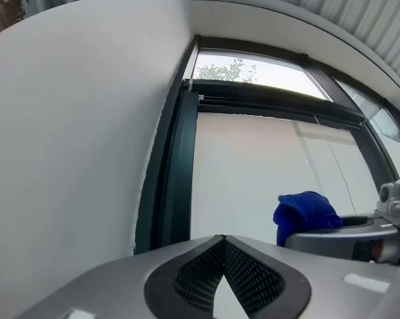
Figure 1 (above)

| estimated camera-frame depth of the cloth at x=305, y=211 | 8.8 centimetres |
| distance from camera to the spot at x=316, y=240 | 7.6 centimetres |
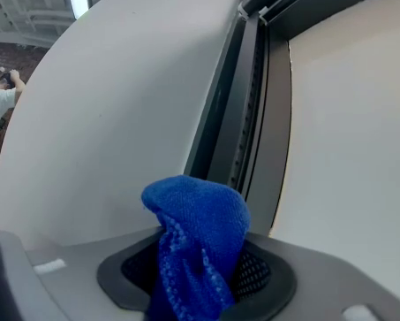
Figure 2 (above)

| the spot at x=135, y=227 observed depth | 15.9 centimetres |
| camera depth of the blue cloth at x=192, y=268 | 6.8 centimetres |
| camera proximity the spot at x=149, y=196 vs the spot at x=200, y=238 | The spot at x=200, y=238 |
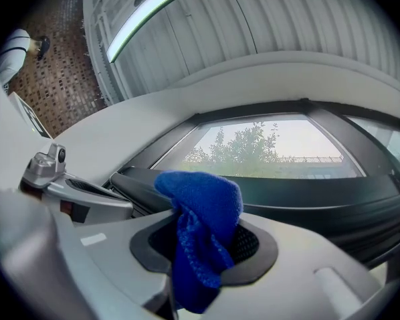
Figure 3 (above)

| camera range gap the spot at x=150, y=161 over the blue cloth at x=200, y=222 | 45.2 centimetres |
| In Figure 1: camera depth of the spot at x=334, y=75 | 87.6 centimetres |
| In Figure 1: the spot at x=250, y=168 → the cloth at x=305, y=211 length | 29.7 centimetres |
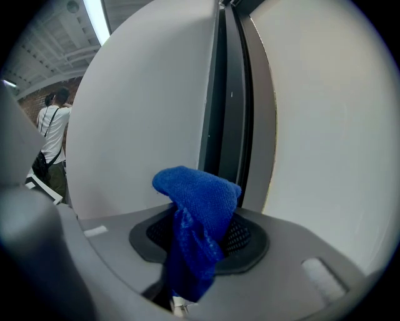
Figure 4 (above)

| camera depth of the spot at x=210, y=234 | 7.4 centimetres |
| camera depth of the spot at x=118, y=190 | 14.0 centimetres |
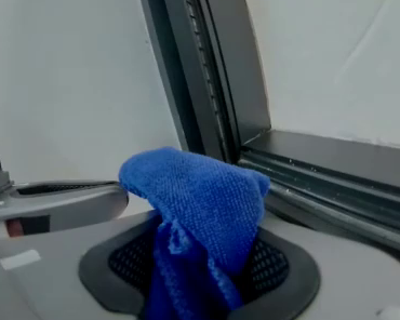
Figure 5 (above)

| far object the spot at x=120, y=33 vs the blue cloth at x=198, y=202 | The spot at x=120, y=33 |
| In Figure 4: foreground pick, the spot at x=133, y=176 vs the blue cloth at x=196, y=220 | The blue cloth at x=196, y=220 |
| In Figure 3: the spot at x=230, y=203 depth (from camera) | 7.2 centimetres |
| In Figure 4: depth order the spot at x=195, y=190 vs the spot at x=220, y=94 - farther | The spot at x=220, y=94 |
